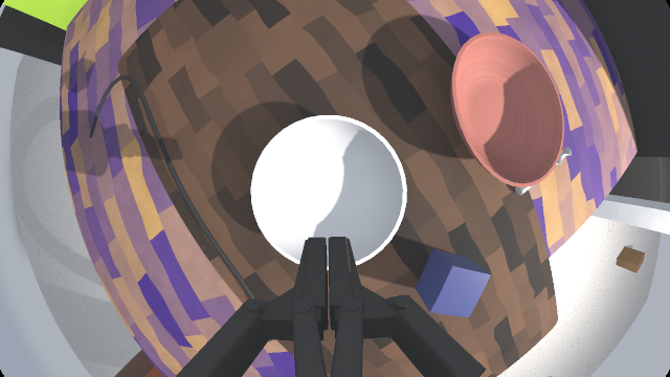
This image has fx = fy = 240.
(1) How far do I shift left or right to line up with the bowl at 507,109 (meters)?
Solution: 0.171m to the right.
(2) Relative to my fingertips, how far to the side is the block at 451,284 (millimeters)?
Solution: 91mm to the right.
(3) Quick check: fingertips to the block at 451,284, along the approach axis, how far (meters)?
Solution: Approx. 0.026m.
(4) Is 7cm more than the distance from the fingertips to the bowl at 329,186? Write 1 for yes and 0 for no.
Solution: 0
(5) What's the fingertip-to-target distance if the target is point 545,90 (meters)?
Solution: Approx. 0.241m.
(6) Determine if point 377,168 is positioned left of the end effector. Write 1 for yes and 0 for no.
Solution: 0
